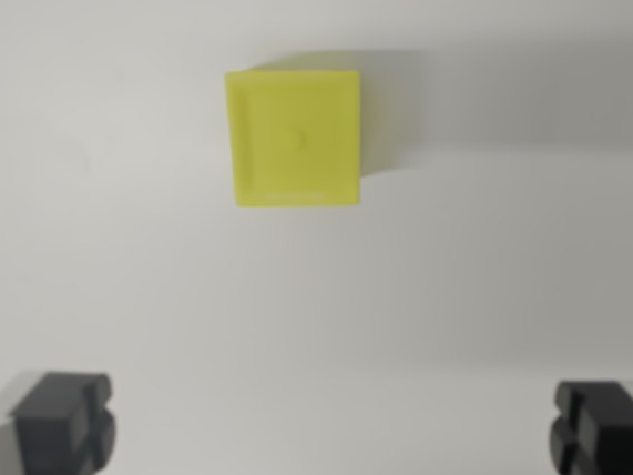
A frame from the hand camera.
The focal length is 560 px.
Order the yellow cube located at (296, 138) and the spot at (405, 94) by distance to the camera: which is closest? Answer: The yellow cube located at (296, 138).
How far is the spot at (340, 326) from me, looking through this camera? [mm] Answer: About 314 mm.
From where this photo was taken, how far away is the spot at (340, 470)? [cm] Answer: About 34.3 cm.
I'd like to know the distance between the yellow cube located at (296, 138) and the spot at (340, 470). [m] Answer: About 0.216 m.
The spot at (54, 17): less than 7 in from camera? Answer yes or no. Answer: No.
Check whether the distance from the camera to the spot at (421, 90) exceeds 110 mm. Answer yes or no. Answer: Yes.
